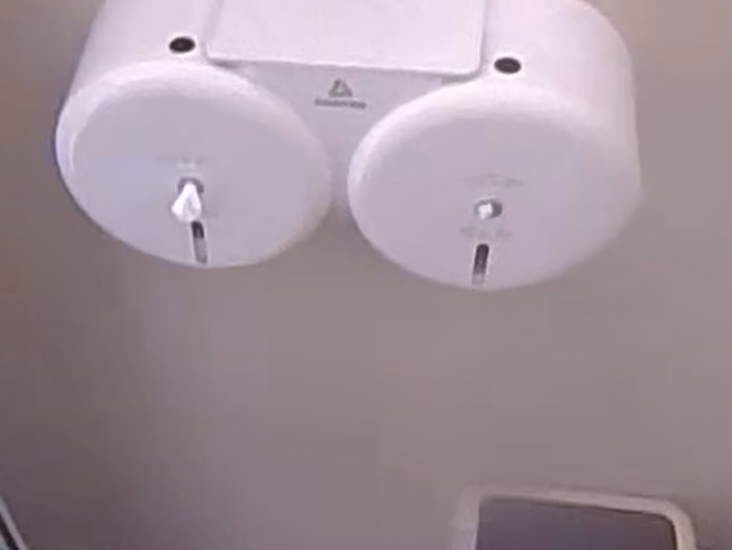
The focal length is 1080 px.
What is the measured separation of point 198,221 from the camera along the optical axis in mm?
714

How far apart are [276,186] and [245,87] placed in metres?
0.075

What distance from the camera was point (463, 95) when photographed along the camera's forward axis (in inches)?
24.68

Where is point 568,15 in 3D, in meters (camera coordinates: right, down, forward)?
(0.122, -0.156, 0.669)

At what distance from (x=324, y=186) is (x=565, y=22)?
0.576ft

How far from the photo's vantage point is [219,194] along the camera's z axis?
0.698 m

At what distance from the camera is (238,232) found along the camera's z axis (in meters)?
0.720

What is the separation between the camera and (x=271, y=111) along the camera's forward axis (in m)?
0.644

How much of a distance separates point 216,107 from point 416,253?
17.0 centimetres

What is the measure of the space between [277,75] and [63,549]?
0.985 meters

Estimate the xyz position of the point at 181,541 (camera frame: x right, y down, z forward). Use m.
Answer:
(-0.249, 0.360, 1.425)

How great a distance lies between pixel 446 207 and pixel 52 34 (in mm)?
293

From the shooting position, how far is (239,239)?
72.5 cm

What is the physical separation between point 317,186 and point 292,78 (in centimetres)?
7.7

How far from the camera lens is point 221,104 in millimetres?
641

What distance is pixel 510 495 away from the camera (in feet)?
3.701

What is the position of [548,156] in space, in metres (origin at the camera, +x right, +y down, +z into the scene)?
(0.107, -0.069, 0.647)

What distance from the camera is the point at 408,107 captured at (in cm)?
63.8
